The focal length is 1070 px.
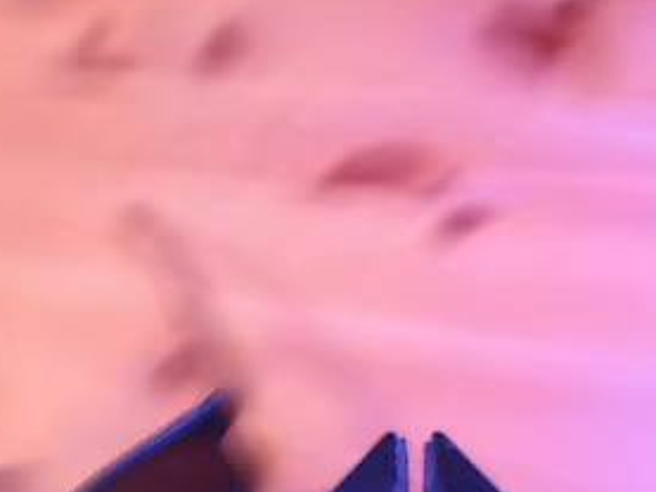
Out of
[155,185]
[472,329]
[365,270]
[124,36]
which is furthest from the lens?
[124,36]

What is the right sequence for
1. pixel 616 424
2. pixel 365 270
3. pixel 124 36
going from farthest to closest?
pixel 124 36 > pixel 365 270 > pixel 616 424

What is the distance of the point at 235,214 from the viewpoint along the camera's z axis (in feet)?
1.239

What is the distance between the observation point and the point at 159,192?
0.399 meters

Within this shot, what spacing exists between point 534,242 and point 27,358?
17.7cm

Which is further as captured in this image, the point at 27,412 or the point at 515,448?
the point at 27,412

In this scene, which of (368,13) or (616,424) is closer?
(616,424)

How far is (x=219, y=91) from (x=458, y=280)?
5.63 inches

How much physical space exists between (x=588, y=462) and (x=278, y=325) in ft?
0.363

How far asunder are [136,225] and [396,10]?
127mm

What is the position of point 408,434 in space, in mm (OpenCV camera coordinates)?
(23, 53, 302)

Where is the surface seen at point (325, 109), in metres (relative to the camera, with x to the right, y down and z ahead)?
(-0.001, -0.050, 0.391)

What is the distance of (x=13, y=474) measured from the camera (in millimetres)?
348

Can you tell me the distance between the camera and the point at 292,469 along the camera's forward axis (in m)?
0.310

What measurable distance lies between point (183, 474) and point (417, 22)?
0.640ft

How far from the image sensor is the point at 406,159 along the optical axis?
1.190ft

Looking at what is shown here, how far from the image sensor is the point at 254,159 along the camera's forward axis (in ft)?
1.281

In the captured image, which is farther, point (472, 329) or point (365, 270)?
point (365, 270)

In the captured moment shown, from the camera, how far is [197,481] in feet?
0.976

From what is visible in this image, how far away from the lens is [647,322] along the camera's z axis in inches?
11.56

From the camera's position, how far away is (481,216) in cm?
33.7

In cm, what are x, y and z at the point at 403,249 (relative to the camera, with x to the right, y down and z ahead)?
(2.4, 0.1, 34.1)

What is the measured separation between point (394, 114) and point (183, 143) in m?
0.085
